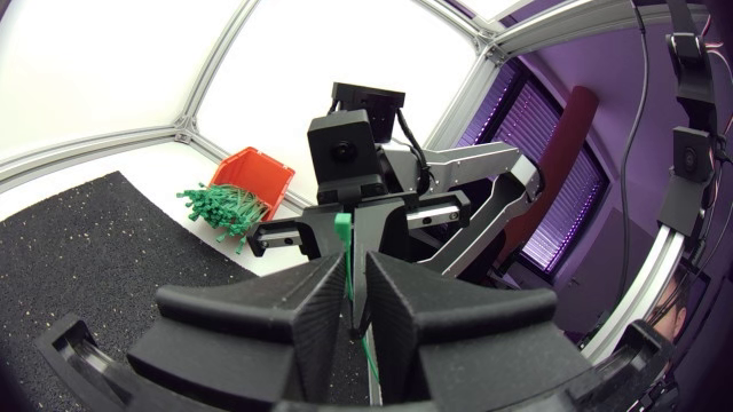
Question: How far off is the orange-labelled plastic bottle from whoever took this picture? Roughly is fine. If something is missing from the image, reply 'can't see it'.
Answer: can't see it

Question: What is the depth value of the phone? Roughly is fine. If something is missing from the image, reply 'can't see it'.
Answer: can't see it

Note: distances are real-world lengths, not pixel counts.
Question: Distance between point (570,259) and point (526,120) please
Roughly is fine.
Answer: 206 centimetres

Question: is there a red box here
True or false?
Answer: True

